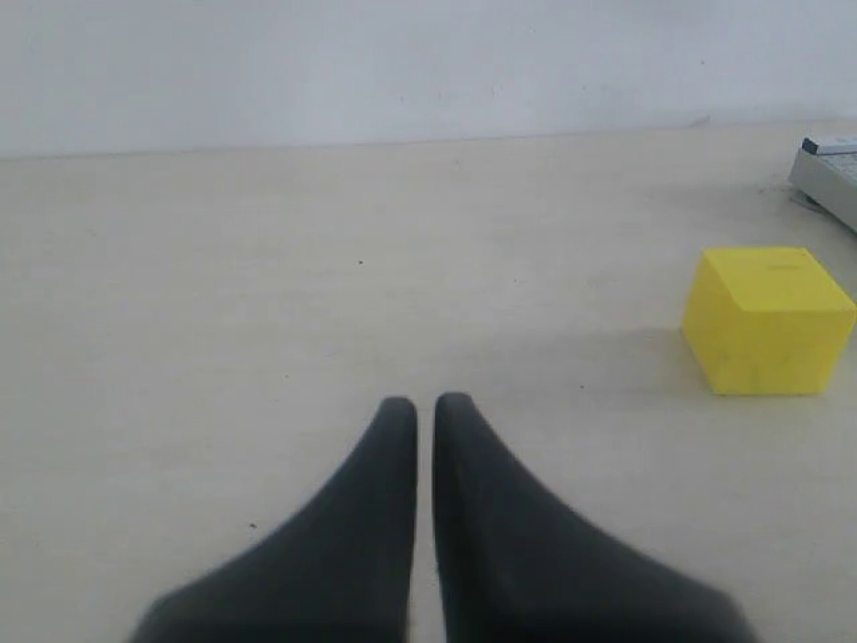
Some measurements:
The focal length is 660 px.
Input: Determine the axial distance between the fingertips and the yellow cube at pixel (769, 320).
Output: 21.6 cm.
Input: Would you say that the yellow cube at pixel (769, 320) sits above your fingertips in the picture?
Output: Yes.
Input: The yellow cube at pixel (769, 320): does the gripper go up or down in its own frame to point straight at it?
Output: Down.
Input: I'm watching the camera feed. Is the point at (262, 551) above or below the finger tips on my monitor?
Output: Below.
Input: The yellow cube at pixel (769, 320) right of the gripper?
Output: Yes.
